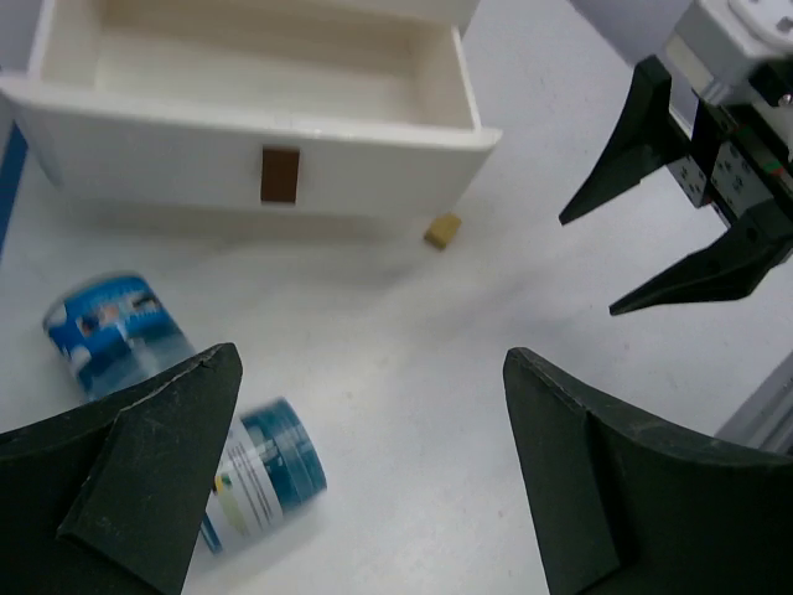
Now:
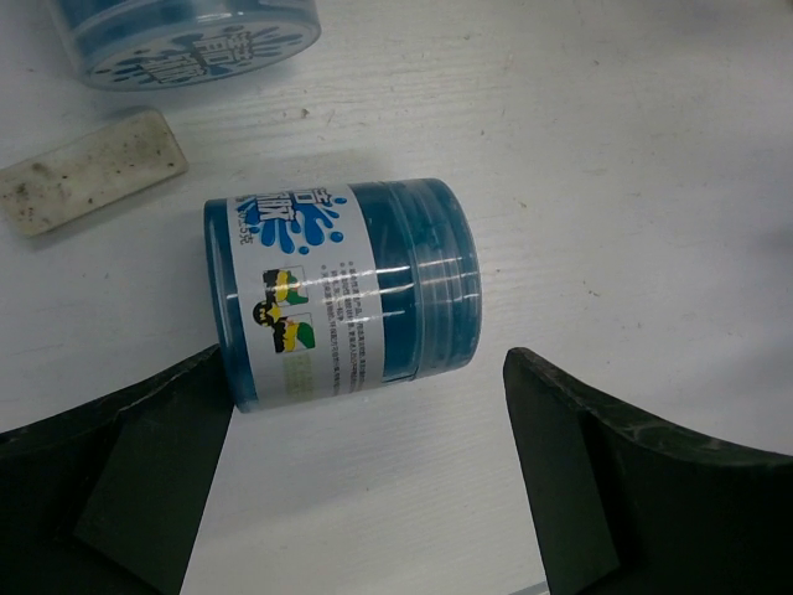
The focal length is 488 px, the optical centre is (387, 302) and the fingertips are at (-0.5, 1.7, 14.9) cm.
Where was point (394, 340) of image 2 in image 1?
[276, 479]
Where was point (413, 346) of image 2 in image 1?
[289, 480]
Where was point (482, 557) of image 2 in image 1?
out of view
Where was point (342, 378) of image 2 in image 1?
[258, 509]
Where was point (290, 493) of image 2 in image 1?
out of view
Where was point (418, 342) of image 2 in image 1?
[290, 477]
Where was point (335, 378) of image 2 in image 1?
[254, 510]
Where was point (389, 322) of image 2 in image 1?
[269, 470]
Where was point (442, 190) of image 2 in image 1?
[281, 401]
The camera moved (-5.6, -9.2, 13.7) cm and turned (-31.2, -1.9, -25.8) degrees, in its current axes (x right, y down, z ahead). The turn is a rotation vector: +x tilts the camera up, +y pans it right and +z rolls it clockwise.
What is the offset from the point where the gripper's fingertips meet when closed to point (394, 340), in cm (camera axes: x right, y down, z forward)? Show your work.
In image 1: (276, 479)
Lens distortion: small
Without the rotation = (276, 479) rotated by (31.2, 1.9, 25.8) degrees = (290, 152)
Disparity in y = 152 - 340 = -188 px
Pixels from centre = 152 - 302 = -150 px
Depth = (focal length * move down - pixels from centre * move ahead) / disparity = (488 * (-9.2) - (-150) * 13.7) / (-188) = (-4489.6 - (-2055)) / (-188) = -2434.6 / (-188) = 12.9 cm
Right of the camera = (x - centre x) * depth / focal length = (394 - 387) * 12.9 / 488 = 0.2 cm
Down from the camera = (y - centre y) * depth / focal length = (340 - 302) * 12.9 / 488 = 1.0 cm
From the fingertips = (right, down, depth) - fingertips = (0.2, 1.0, 12.9) - (-0.5, 1.7, 14.9) = (0.7, -0.7, -2.0) cm
Is that point where the fingertips would close? no
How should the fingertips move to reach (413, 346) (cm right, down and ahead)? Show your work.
In image 1: (289, 480)
Lens distortion: small
Without the rotation = (289, 480) rotated by (31.2, 1.9, 25.8) degrees = (301, 159)
Disparity in y = 159 - 346 = -187 px
Pixels from centre = 159 - 302 = -143 px
Depth = (focal length * move down - pixels from centre * move ahead) / disparity = (488 * (-9.2) - (-143) * 13.7) / (-187) = (-4489.6 - (-1959.1)) / (-187) = -2530.5 / (-187) = 13.5 cm
Right of the camera = (x - centre x) * depth / focal length = (413 - 387) * 13.5 / 488 = 0.7 cm
Down from the camera = (y - centre y) * depth / focal length = (346 - 302) * 13.5 / 488 = 1.2 cm
From the fingertips = (right, down, depth) - fingertips = (0.7, 1.2, 13.5) - (-0.5, 1.7, 14.9) = (1.2, -0.5, -1.4) cm
Is that point where the fingertips would close? maybe
